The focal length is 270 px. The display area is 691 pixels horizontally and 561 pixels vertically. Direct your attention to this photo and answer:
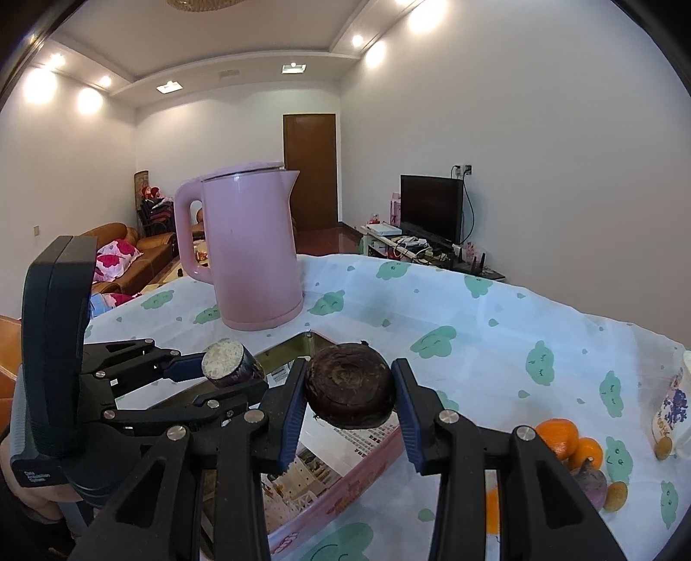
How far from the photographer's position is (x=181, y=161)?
3186 millimetres

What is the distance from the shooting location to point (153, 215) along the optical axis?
2.942 m

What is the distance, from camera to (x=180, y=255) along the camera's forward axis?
1.164ft

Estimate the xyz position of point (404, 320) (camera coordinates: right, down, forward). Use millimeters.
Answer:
(77, 34, 362)

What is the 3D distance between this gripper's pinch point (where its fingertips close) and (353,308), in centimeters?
26.9

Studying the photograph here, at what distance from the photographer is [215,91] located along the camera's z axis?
9.552ft

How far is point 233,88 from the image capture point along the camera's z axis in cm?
298.8

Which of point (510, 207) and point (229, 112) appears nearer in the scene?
point (510, 207)

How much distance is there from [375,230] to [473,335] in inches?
81.03

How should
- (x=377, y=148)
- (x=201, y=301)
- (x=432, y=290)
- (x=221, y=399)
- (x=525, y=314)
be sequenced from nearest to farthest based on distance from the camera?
(x=221, y=399) → (x=525, y=314) → (x=432, y=290) → (x=201, y=301) → (x=377, y=148)

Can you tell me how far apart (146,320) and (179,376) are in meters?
0.300

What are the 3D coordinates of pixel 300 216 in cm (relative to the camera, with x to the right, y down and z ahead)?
(-78.2, -131.6, 420.3)

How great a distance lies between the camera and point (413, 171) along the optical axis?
2165mm

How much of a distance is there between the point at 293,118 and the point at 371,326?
4392 mm

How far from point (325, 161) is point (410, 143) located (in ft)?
7.367

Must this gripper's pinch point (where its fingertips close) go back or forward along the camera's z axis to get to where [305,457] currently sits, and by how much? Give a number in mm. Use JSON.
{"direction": "forward", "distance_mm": 56}

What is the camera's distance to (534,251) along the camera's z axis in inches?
45.90

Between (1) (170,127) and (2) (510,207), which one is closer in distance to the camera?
(2) (510,207)

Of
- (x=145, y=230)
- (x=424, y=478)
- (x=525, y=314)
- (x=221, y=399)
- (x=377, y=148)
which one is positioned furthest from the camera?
(x=145, y=230)

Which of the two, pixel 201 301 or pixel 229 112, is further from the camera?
pixel 229 112

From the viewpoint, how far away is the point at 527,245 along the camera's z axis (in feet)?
3.970

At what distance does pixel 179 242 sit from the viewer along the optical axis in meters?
0.346

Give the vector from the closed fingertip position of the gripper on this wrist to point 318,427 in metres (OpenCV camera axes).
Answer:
(-0.028, 0.081, 0.086)

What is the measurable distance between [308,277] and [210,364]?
314 mm

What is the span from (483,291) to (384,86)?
300.7 cm

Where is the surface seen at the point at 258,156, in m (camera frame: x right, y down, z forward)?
(-1.427, -2.212, 3.616)

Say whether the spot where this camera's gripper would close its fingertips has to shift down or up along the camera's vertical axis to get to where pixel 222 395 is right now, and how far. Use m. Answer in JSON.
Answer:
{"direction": "down", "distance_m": 0.022}
